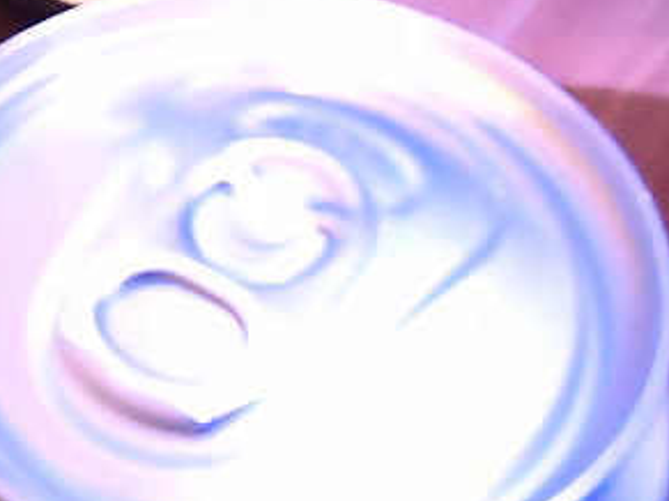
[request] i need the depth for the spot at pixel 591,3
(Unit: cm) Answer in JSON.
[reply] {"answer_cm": 35.0}
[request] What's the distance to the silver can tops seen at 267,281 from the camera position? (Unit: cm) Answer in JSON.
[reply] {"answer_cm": 9.5}
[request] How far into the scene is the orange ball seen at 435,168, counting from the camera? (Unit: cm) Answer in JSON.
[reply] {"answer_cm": null}
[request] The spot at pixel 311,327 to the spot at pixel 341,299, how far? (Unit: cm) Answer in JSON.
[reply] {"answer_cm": 0.4}
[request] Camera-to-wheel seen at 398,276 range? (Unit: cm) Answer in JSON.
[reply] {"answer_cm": null}
